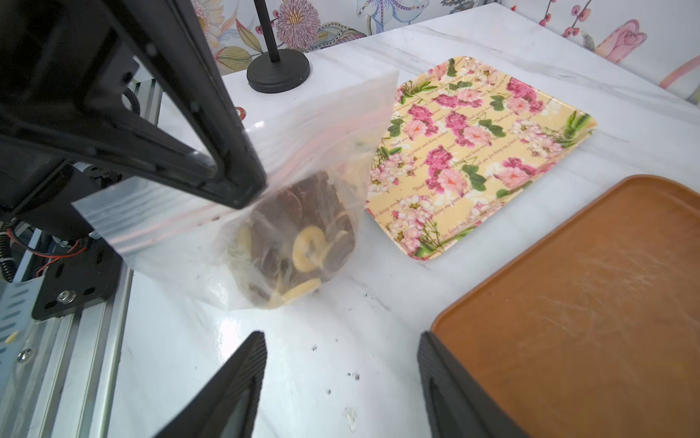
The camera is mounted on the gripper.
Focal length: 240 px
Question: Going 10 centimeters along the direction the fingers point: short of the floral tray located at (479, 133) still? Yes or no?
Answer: Yes

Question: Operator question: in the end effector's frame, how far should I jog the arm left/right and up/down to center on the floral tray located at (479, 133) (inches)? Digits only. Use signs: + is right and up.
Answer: (+6.8, +1.2)

